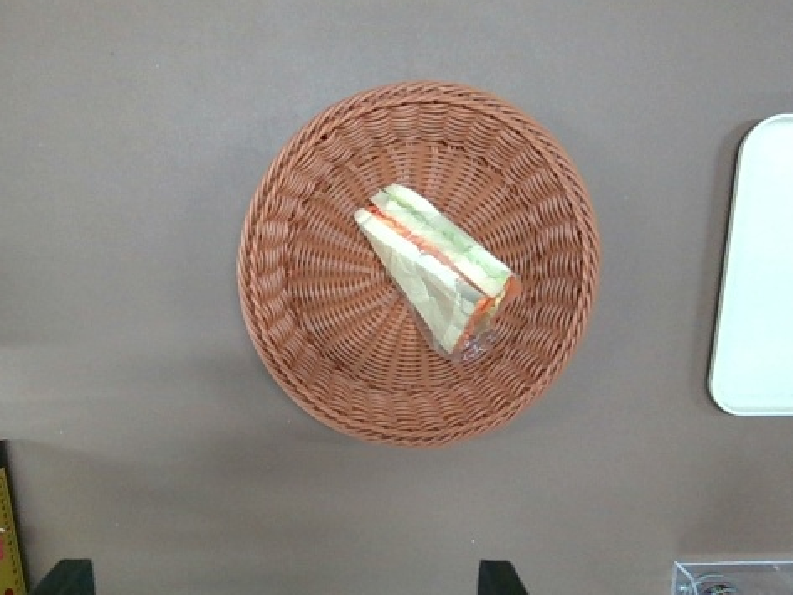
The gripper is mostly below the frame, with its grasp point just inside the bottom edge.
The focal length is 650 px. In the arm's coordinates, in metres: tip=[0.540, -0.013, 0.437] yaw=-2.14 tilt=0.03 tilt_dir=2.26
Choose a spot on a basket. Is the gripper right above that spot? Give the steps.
Basket: pixel (302, 312)
Where the gripper would land: (327, 330)
Gap right in the picture ≈ -0.022 m
Gap up in the picture ≈ 0.016 m
Picture right, in the arm's axes = (cos(yaw), sin(yaw)) = (cos(-2.14), sin(-2.14)) = (-0.539, -0.842)
Picture up, in the arm's axes = (-sin(yaw), cos(yaw)) = (0.842, -0.539)
Move = gap right × picture right + gap up × picture up = -0.022 × (-0.539, -0.842) + 0.016 × (0.842, -0.539) = (0.025, 0.010) m
New position = tip + move = (0.540, -0.013) + (0.025, 0.010) = (0.565, -0.003) m
Distance to move = √(0.025² + 0.010²) = 0.027 m
Lined up (within 0.02 m)? 0.027 ≥ 0.02, so no
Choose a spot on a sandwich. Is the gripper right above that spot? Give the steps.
Sandwich: pixel (438, 272)
Where the gripper would land: (327, 330)
Gap right in the picture ≈ 0.083 m
Gap up in the picture ≈ 0.056 m
Picture right, in the arm's axes = (cos(yaw), sin(yaw)) = (cos(-2.14), sin(-2.14)) = (-0.539, -0.842)
Picture up, in the arm's axes = (-sin(yaw), cos(yaw)) = (0.842, -0.539)
Move = gap right × picture right + gap up × picture up = 0.083 × (-0.539, -0.842) + 0.056 × (0.842, -0.539) = (0.002, -0.100) m
New position = tip + move = (0.540, -0.013) + (0.002, -0.100) = (0.542, -0.113) m
Distance to move = √(0.002² + (-0.100)²) = 0.100 m
Lined up (within 0.02 m)? 0.100 ≥ 0.02, so no
